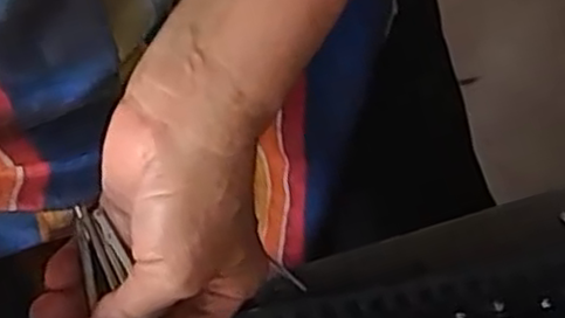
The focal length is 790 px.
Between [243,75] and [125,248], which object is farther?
[125,248]

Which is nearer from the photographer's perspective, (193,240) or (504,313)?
(193,240)

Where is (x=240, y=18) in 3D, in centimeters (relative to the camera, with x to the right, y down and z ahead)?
(-1.7, -5.5, 30.8)

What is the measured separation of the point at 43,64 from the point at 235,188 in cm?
9.3

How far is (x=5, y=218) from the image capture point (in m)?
0.450

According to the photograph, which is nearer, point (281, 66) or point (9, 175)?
point (281, 66)

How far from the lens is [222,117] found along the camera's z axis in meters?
0.301

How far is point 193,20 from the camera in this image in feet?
1.025

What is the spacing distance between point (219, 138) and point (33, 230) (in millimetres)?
200

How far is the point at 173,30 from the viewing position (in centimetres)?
31.4

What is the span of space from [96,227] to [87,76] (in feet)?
0.223

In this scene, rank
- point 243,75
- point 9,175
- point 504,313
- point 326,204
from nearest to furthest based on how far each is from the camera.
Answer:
point 243,75, point 504,313, point 9,175, point 326,204

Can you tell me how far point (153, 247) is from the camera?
0.306 meters

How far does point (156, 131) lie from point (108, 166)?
4.1cm

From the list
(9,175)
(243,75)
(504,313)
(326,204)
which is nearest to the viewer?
(243,75)

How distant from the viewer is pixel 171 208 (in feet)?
0.992

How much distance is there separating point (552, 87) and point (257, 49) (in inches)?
32.06

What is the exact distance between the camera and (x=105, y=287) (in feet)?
1.138

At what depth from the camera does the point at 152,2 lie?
318 millimetres

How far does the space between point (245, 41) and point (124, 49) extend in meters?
0.055

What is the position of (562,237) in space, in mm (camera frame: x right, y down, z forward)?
(169, 48, 479)

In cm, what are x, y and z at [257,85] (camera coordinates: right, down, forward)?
(-1.0, -2.8, 30.3)

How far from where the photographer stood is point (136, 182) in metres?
0.316
